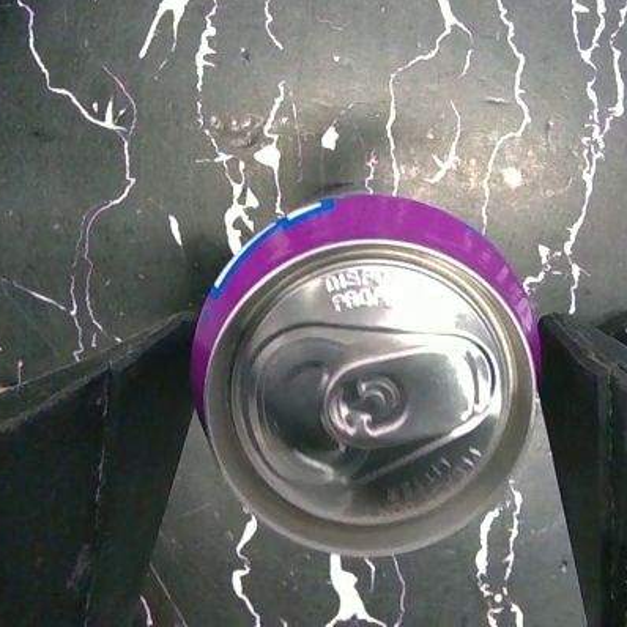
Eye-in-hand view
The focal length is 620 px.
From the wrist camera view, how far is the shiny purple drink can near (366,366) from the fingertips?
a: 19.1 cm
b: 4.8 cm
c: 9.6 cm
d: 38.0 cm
b
